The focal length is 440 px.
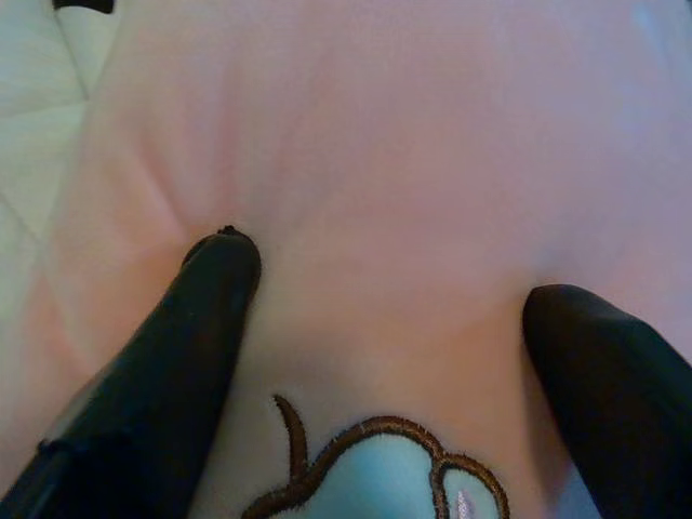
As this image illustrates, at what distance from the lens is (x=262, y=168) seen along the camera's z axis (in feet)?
0.33

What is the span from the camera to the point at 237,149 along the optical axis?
0.10 m

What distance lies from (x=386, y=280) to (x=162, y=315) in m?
0.05

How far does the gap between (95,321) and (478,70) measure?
10.5cm

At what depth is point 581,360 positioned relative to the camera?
7.8 centimetres

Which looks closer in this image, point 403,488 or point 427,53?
point 403,488

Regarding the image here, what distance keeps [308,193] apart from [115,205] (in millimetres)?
44

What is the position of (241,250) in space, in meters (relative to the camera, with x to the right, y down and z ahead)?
(-0.023, -0.002, 0.095)

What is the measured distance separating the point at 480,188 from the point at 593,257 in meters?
0.03

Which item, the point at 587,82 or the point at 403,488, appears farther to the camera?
the point at 587,82

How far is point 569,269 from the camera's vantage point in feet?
0.34

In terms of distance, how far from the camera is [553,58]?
110 mm

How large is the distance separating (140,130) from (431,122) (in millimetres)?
68

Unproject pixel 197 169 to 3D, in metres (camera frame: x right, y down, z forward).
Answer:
(-0.035, -0.021, 0.102)

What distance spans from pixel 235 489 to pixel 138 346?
0.112 feet

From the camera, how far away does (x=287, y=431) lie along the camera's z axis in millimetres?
85

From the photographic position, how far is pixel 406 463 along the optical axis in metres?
0.08

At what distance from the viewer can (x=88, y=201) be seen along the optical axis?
10.1 centimetres

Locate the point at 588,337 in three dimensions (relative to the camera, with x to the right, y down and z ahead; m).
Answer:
(0.042, 0.013, 0.078)

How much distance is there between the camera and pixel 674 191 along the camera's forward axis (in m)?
0.12
